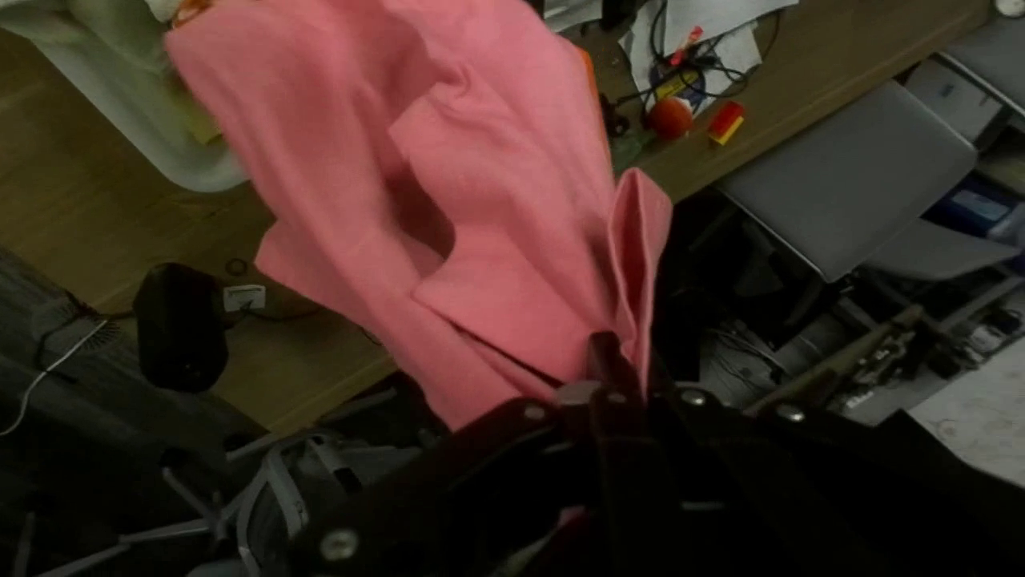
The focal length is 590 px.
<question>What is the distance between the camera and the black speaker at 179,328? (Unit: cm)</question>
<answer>85.5</answer>
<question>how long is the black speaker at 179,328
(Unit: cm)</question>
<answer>19.9</answer>
